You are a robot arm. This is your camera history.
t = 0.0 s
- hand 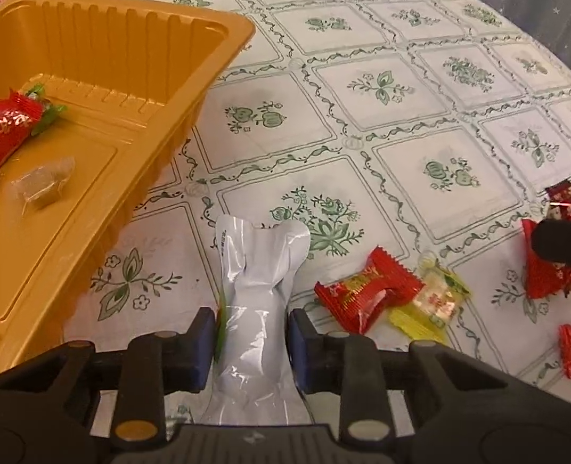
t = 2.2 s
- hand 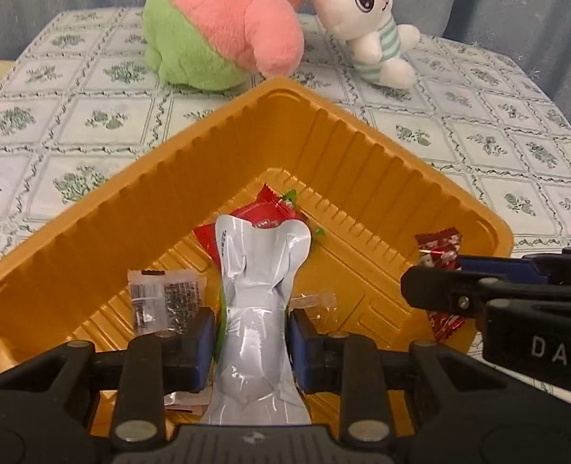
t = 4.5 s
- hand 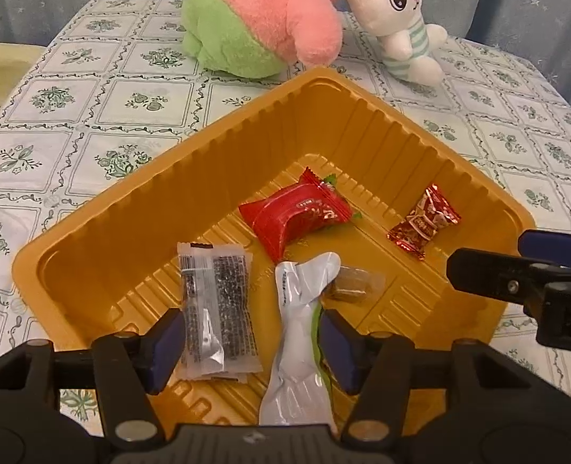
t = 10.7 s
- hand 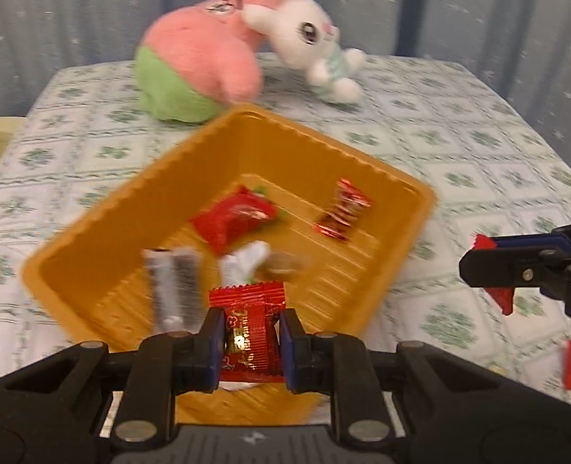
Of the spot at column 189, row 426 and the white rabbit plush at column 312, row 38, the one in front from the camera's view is the spot at column 189, row 426.
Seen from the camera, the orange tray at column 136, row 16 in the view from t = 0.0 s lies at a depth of 20.7 cm.
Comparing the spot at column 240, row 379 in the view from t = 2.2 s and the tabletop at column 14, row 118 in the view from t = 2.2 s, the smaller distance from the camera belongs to the spot at column 240, row 379 in the view from t = 2.2 s.
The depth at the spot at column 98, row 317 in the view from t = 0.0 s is 17.6 cm.
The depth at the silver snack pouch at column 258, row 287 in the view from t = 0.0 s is 14.8 cm.
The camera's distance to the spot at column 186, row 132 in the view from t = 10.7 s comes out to 46.5 cm.
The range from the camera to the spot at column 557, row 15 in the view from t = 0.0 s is 79.5 cm.
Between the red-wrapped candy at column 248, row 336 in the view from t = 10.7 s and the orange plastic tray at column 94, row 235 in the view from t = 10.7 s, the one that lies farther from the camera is the orange plastic tray.
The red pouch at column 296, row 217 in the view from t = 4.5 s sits 25.9 cm from the camera.
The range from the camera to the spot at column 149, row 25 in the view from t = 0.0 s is 21.1 cm.
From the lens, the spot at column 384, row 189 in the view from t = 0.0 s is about 22.7 cm away.
